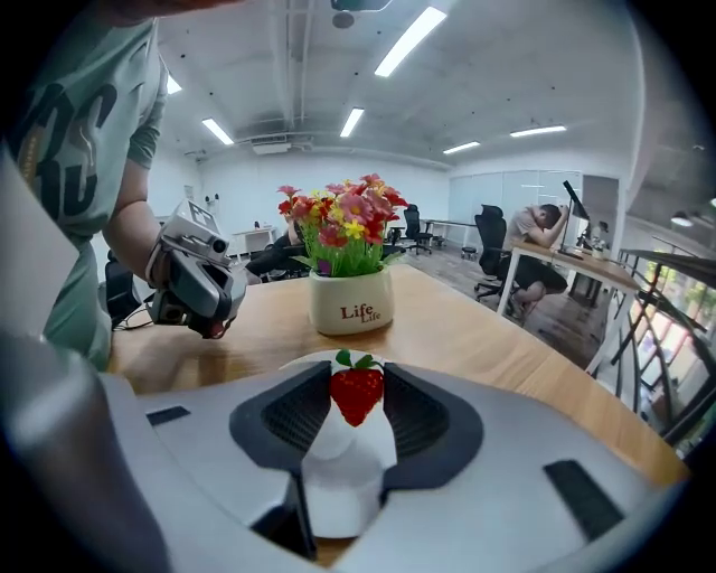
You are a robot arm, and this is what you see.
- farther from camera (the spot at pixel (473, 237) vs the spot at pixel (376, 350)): the spot at pixel (473, 237)
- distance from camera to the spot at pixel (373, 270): 0.21 m
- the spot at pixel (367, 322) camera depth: 0.21 m
